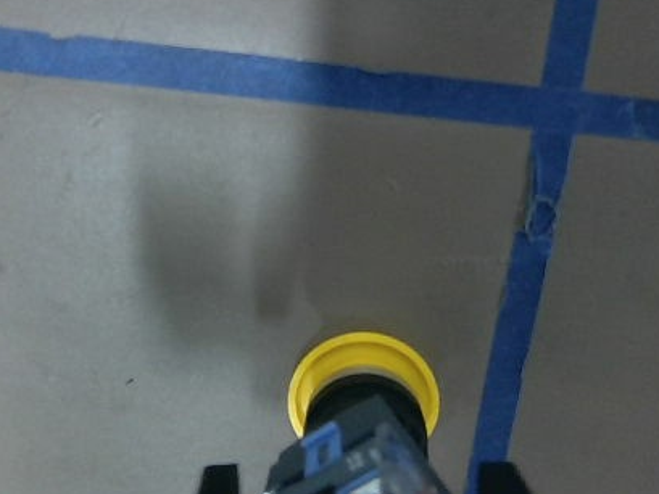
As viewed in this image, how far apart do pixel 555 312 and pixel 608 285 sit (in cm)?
1.5

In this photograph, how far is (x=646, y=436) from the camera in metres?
0.211

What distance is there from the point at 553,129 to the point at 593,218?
26 mm

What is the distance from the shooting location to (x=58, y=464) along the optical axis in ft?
0.663

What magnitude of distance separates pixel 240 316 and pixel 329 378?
28mm

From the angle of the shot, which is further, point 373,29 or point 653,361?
point 653,361

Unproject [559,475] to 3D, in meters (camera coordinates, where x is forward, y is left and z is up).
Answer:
(0.212, -0.064, -0.064)

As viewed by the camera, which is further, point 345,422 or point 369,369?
point 369,369

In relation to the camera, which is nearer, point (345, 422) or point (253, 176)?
point (345, 422)

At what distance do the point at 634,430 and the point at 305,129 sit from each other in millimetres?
123

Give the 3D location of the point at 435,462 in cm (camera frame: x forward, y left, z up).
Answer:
(20.9, -2.9, -6.0)

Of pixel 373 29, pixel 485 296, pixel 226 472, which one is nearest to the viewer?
pixel 226 472

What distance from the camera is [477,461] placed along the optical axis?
0.209 metres

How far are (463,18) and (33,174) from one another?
109mm

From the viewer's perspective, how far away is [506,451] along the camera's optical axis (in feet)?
0.686

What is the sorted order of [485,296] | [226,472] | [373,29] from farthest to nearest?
1. [485,296]
2. [373,29]
3. [226,472]

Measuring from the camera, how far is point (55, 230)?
183mm

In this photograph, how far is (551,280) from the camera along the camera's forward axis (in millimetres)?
195

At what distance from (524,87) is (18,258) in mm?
131

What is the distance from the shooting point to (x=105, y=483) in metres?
0.205

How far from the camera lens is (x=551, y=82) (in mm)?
180

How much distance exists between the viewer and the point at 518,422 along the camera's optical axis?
0.679 feet

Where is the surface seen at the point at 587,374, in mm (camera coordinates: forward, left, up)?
(204, -69, -34)
